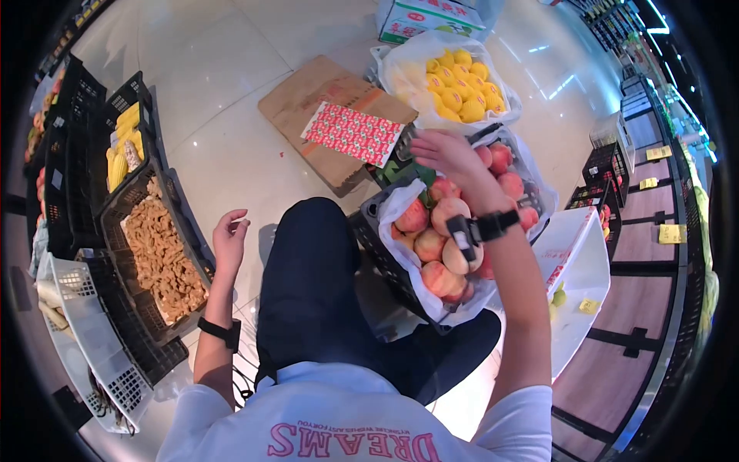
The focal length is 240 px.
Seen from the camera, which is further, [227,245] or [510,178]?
[510,178]

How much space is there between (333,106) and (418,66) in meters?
0.29

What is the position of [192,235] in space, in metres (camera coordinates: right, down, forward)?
(-0.556, 0.055, 0.602)

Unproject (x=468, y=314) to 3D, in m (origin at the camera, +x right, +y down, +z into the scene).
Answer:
(0.223, 0.211, 0.457)

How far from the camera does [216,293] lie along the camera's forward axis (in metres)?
0.32

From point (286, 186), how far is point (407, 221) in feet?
1.28

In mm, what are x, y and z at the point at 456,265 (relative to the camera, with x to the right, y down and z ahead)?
(175, 93, 436)

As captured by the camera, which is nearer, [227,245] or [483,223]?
[483,223]

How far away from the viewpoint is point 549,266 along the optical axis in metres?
0.58

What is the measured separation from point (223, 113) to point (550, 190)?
3.499 ft

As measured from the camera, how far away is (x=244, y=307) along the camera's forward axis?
62.7cm

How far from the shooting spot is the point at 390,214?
0.45 m

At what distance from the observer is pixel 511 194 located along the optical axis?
53.6 cm

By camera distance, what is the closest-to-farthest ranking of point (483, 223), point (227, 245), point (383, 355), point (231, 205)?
point (483, 223) < point (227, 245) < point (383, 355) < point (231, 205)

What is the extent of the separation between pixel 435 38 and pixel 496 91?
0.31 m

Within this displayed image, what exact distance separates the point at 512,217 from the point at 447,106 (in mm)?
539

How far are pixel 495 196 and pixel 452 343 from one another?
357 mm

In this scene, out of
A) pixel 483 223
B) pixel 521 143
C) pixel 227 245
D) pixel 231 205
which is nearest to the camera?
pixel 483 223

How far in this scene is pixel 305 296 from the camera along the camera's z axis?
42.1 centimetres

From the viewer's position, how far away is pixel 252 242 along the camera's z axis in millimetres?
653

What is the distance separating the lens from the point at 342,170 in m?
0.58

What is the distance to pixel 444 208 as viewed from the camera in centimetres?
44.0

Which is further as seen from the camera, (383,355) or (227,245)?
(383,355)
